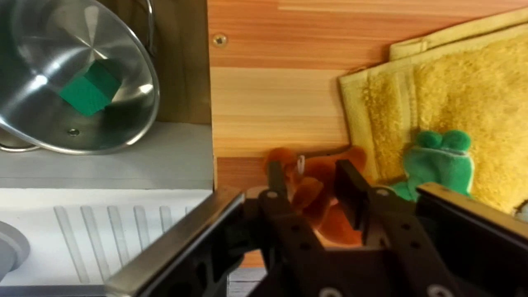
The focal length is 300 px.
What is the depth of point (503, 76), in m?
0.17
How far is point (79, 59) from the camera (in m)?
0.24
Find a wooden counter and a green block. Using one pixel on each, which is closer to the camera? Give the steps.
Wooden counter: pixel (280, 94), depth ≈ 17.9 cm
Green block: pixel (88, 88), depth ≈ 23.2 cm
Depths: 17.9 < 23.2
Answer: wooden counter
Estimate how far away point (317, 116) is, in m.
0.19
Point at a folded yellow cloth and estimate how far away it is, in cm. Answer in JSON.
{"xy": [487, 94], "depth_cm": 17.4}
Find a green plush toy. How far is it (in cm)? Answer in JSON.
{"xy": [437, 165], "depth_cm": 16.8}
